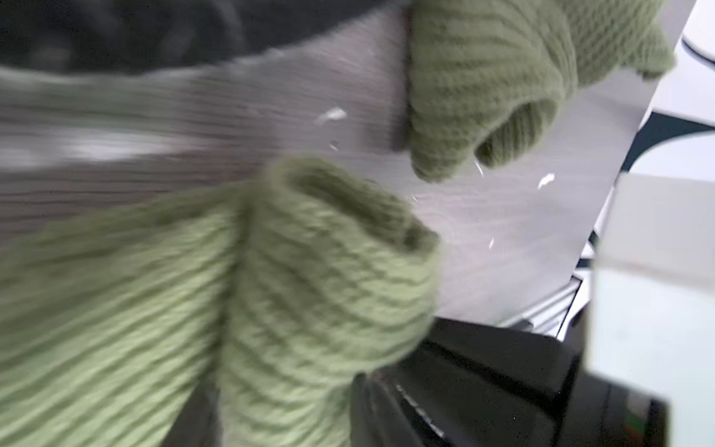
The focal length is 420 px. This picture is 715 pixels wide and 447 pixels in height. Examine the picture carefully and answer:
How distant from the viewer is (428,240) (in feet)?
0.416

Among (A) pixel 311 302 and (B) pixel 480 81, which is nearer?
(A) pixel 311 302

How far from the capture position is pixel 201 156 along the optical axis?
13.3cm

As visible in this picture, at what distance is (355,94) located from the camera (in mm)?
178

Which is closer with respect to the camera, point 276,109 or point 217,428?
point 217,428

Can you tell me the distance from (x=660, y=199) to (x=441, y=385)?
81 mm

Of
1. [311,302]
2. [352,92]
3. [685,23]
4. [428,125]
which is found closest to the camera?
[311,302]

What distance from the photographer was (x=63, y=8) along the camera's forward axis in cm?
6.6

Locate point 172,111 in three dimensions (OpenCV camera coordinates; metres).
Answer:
(-0.057, -0.032, 0.119)

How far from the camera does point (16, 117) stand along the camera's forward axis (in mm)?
88

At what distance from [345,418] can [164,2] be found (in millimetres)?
117

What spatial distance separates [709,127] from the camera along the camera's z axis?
0.619 m

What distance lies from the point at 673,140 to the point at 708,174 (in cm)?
5.4

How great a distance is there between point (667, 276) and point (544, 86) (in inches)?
5.90

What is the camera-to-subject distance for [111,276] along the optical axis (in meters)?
0.103

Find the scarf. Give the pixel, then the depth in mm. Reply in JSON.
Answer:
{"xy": [319, 276], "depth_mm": 112}

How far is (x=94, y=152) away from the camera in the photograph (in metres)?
0.106

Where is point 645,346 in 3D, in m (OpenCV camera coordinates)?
(0.046, 0.018, 0.083)
